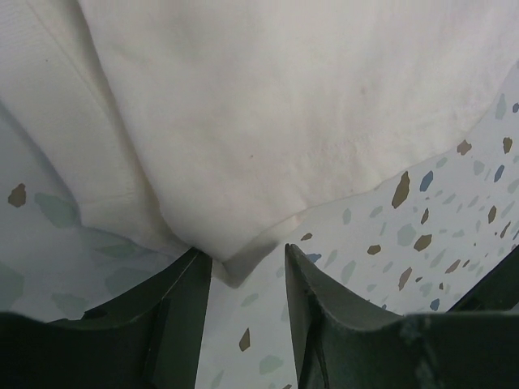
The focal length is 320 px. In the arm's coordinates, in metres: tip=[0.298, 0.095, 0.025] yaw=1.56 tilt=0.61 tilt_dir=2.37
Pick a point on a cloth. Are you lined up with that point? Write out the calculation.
Cloth: pixel (268, 109)
Where the gripper would land, going straight down: (246, 248)
Offset right in the image: about 0.019 m
Offset up in the image: about 0.059 m
Image right, in the arm's axes = (cos(yaw), sin(yaw)) = (cos(1.56), sin(1.56)) = (0.011, 1.000)
Image up, in the arm's axes = (-sin(yaw), cos(yaw)) = (-1.000, 0.011)
Move = offset right * image right + offset up * image up = 0.019 * (0.011, 1.000) + 0.059 * (-1.000, 0.011) = (-0.059, 0.020) m
Target = tip + move = (0.298, 0.095) + (-0.059, 0.020) = (0.239, 0.115) m
Length of the move = sqrt((-0.059)^2 + 0.020^2) = 0.062 m
Lined up (within 0.02 m)? 0.062 >= 0.02, so no
